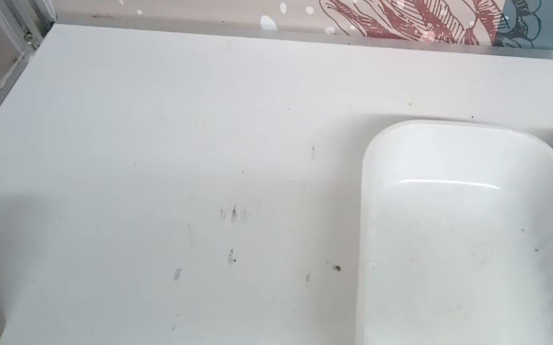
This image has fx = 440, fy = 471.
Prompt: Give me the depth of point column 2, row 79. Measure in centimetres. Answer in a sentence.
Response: It's 57.5 cm away.

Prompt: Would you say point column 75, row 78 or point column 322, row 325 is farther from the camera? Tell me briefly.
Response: Farther: point column 75, row 78

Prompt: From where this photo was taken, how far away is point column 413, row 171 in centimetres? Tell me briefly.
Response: Maybe 36.6 cm.

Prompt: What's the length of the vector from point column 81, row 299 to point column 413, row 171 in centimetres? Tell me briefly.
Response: ~26.9 cm

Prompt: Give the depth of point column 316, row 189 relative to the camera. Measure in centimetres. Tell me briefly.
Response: 39.2 cm, roughly.

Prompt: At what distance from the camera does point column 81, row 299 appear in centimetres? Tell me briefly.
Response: 36.3 cm.

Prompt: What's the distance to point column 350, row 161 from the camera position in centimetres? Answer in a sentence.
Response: Its depth is about 40.5 cm.

